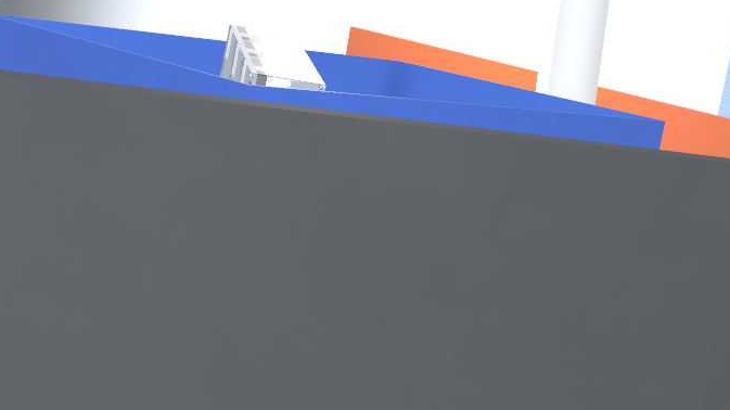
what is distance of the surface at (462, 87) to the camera 1.68 meters or so.
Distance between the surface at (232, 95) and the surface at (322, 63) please Roughly 0.60 meters in a straight line.
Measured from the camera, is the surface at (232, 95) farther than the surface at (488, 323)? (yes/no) yes
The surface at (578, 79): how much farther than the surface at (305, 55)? That's about 0.40 meters.
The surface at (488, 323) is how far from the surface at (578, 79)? roughly 1.16 meters
